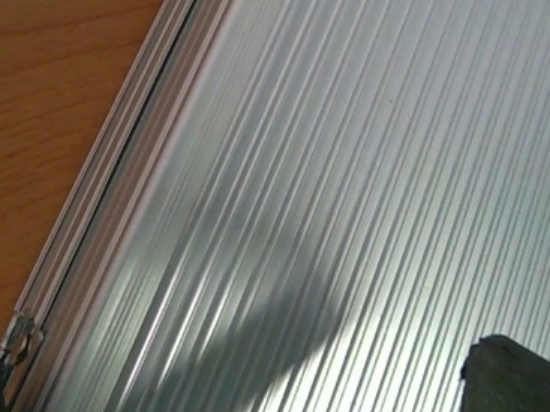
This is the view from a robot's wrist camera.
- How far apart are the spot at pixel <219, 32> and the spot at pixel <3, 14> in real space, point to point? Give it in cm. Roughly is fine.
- About 6 cm
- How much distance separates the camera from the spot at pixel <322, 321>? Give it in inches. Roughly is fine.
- About 5 in
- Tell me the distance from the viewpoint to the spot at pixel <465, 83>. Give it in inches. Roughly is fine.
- About 5 in
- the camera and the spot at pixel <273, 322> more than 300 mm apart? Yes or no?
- No
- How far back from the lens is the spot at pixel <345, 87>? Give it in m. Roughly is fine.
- About 0.12 m
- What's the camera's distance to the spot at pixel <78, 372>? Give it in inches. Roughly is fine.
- About 4 in
